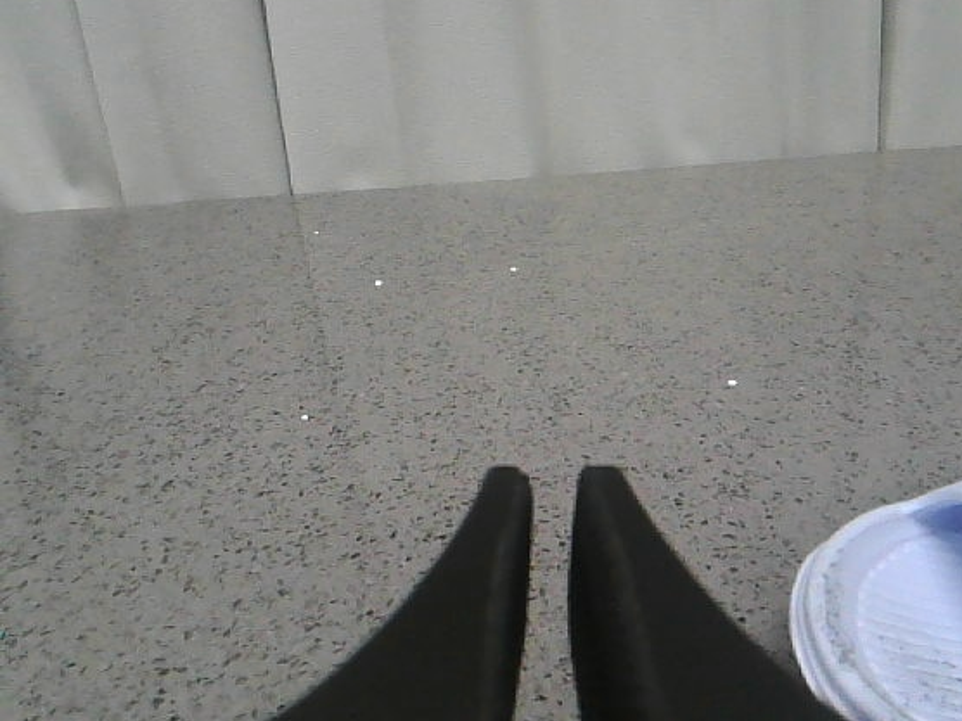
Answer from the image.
Would lining up on the slipper seen at 952,609 mean heading right?
Yes
What's the approach-axis offset to the slipper seen at 952,609 from the fingertips in m? A rough figure will do.
~0.06 m
Q: Based on the wrist camera image, which vertical direction must the end effector shift to point directly at the slipper seen at 952,609?
Down
